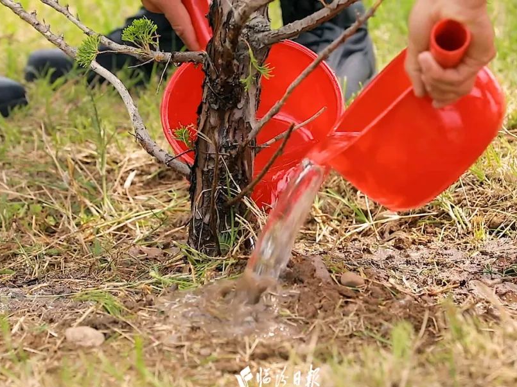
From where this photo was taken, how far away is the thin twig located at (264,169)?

The distance from the camera to the thin twig located at (264,169) is 4.2 ft.

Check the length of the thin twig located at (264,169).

Lengthwise, the thin twig located at (264,169) comes in at around 0.4 ft.

